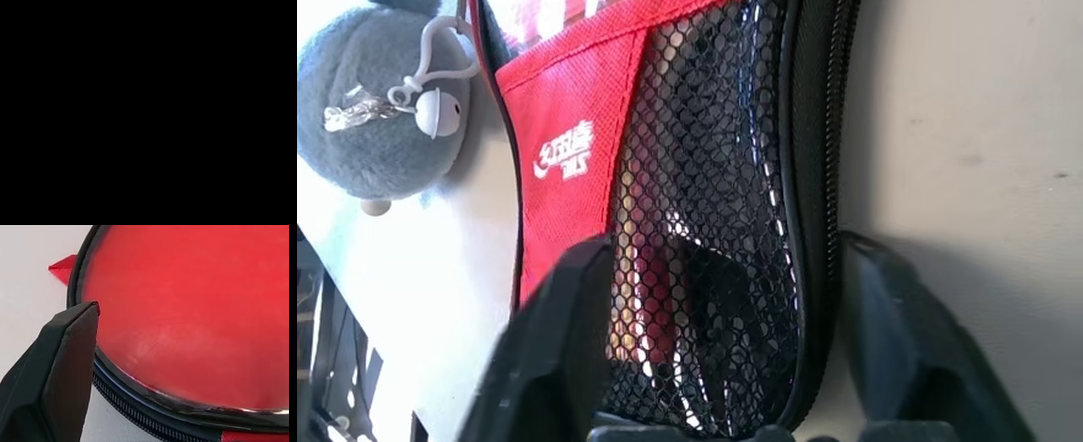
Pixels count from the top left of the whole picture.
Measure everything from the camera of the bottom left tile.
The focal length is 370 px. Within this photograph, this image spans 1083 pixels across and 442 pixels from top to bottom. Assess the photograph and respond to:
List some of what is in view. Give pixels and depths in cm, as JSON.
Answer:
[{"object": "ping-pong paddle", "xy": [215, 305], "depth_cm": 18.1}]

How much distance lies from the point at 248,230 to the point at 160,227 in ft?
0.162

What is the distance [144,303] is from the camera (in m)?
0.188

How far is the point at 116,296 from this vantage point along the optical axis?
19.1cm

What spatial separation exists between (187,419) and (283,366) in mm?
49

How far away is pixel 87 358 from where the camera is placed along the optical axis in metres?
0.113

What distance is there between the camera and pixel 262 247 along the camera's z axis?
0.628 feet

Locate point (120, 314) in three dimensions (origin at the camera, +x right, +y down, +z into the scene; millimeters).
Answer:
(-12, -10, 188)

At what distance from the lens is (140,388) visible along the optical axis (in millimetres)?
171

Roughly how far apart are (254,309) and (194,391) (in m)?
0.050

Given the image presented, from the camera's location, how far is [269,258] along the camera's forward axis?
188mm

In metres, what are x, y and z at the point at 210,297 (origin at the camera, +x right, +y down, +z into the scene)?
(0.033, -0.018, 0.183)

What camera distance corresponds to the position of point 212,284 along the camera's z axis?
0.609 ft

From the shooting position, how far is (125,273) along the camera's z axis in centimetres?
19.4
